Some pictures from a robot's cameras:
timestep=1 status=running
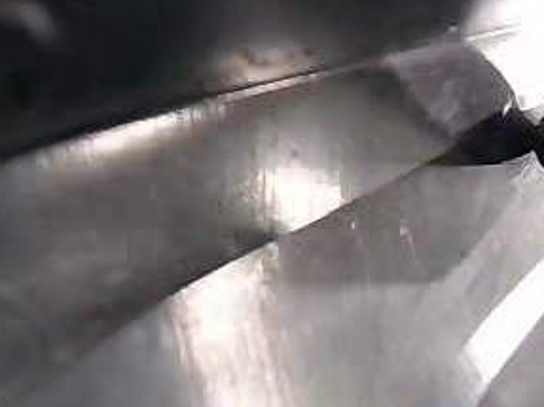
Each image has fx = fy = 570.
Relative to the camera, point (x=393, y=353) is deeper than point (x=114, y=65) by 2.5cm.
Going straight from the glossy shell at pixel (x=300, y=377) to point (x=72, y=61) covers 5.2cm.
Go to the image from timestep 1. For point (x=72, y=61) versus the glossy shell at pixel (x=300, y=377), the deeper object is the glossy shell at pixel (x=300, y=377).
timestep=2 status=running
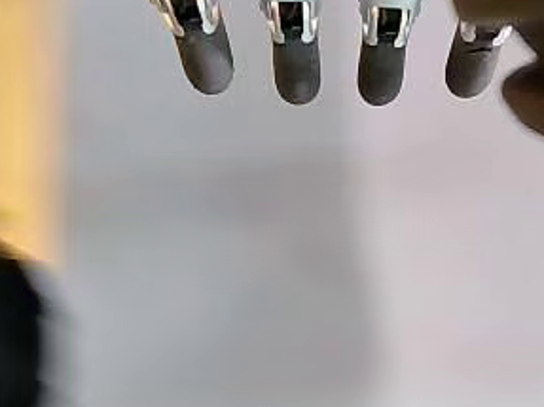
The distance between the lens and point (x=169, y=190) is 67.6cm.
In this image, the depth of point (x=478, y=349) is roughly 61.2cm.
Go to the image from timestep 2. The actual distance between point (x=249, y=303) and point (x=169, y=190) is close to 15.9cm.
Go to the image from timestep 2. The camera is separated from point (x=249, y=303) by 65.5cm.
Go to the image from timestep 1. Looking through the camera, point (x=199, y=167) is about 7.8cm away.
